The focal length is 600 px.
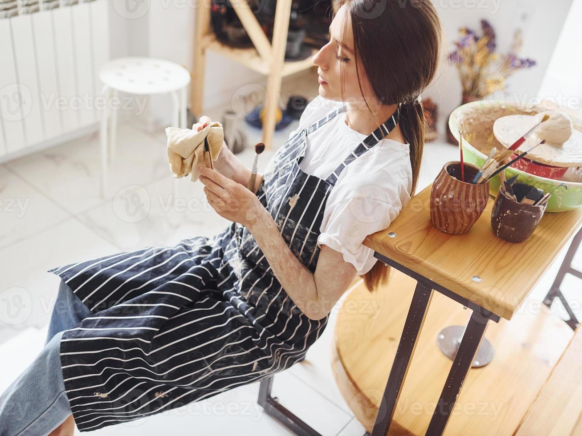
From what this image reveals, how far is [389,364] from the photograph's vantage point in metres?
1.52

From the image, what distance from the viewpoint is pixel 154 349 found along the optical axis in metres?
1.23

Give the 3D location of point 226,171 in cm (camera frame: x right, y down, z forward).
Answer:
(-16, -12, 148)

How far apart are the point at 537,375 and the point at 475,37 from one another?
2.08 m

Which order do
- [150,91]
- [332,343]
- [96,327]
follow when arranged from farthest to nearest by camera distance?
[150,91], [332,343], [96,327]

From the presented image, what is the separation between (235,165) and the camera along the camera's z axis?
149 cm

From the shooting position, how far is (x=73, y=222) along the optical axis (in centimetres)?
233

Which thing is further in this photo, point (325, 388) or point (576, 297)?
point (576, 297)

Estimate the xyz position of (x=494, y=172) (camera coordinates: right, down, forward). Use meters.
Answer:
(0.37, -0.08, 1.08)

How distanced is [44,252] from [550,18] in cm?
255

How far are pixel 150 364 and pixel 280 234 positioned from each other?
15.0 inches

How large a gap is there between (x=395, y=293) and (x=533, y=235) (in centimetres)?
65

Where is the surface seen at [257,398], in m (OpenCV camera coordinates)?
(-0.10, 0.53, 1.76)

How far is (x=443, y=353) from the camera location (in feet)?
5.10

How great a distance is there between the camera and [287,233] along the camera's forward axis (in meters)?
1.29

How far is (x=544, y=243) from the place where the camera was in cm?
112

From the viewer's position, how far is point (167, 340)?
4.09 ft

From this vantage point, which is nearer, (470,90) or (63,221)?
(63,221)

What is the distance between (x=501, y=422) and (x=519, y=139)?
705mm

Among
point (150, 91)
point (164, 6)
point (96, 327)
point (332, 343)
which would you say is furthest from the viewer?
point (164, 6)

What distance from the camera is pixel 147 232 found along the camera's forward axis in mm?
2315

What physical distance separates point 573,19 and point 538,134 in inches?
79.5

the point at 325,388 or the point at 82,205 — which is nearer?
the point at 325,388
